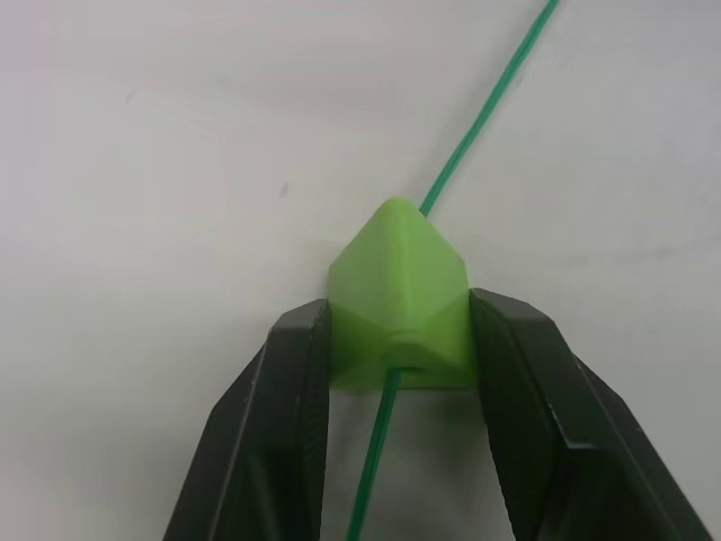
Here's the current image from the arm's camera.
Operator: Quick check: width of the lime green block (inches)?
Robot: 1.2 inches
